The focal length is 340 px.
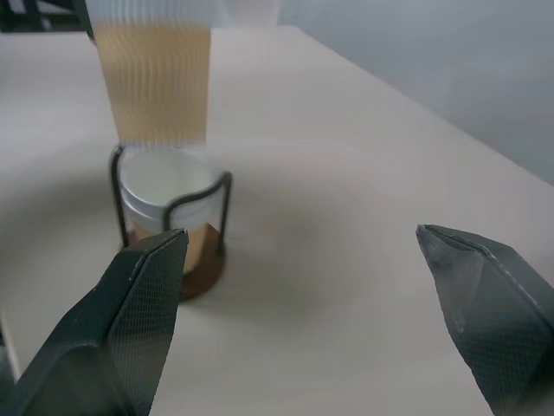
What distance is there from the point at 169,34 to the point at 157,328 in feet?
0.517

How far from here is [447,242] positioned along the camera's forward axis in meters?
0.086

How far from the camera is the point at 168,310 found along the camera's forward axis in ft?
0.278

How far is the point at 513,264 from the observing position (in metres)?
0.069

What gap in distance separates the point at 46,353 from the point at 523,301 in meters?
0.085

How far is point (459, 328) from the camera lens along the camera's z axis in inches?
3.16

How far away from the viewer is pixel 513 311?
0.212 ft

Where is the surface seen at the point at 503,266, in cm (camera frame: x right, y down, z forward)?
(4.7, 1.2, 6.9)

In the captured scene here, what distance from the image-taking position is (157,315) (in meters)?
0.077

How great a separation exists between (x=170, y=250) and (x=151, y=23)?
138 millimetres

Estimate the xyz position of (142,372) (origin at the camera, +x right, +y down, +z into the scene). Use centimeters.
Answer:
(-2.6, 3.3, 6.8)

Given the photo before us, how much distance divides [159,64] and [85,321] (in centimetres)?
16.0

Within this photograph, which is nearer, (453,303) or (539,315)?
(539,315)

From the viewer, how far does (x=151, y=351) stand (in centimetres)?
7.3

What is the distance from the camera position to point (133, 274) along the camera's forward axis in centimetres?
6.9

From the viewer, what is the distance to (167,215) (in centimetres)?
23.7

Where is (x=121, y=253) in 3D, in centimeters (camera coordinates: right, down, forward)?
(-3.3, 1.0, 7.6)
